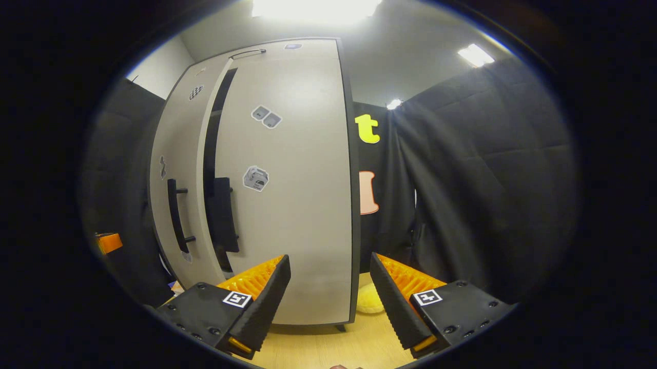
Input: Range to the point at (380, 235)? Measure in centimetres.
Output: The point at (380, 235) sits about 102.5cm away.
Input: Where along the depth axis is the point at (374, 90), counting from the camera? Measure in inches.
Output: It's about 42.5in away.
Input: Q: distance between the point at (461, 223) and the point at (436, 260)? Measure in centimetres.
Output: Somewhere around 30.6cm.
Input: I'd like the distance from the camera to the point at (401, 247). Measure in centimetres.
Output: Its depth is about 97.4cm.
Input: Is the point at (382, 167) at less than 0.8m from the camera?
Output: no
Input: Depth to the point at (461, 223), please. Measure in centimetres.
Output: About 61.9cm.
